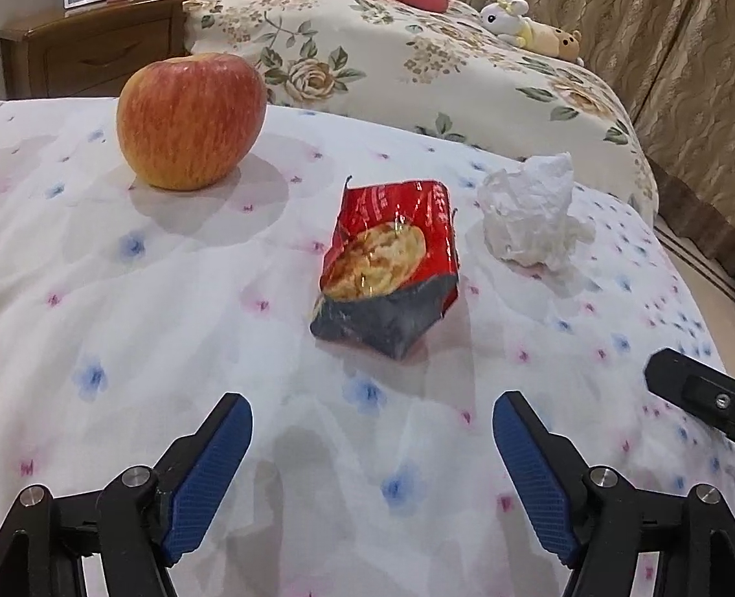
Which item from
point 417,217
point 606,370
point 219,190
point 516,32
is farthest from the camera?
point 516,32

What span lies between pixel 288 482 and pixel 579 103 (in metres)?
0.93

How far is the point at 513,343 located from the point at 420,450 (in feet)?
0.26

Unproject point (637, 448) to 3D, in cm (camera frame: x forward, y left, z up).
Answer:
(15.9, -13.7, -7.7)

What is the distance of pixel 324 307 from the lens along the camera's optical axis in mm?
157

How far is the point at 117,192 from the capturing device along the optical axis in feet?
0.67

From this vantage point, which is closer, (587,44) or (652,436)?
(652,436)

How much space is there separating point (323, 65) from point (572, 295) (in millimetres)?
923

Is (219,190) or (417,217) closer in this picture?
(417,217)

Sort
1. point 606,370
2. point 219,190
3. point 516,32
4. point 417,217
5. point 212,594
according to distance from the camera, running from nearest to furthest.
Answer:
point 212,594 → point 417,217 → point 606,370 → point 219,190 → point 516,32

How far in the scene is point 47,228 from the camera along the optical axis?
6.83 inches

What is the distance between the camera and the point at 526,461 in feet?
0.29

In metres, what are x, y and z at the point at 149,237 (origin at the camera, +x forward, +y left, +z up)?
(0.186, 0.114, 0.032)

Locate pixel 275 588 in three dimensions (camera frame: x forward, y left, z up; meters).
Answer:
(0.099, 0.029, -0.091)

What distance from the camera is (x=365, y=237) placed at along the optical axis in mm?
164

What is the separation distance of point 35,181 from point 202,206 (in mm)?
140

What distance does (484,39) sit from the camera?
0.89m

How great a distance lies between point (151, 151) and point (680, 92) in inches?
82.17

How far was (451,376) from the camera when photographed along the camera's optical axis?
0.557 feet

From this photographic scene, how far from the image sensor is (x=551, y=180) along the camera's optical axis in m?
0.20

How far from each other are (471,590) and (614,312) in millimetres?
193

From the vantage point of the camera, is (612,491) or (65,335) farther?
(65,335)

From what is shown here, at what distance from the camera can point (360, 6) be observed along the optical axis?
0.85 meters
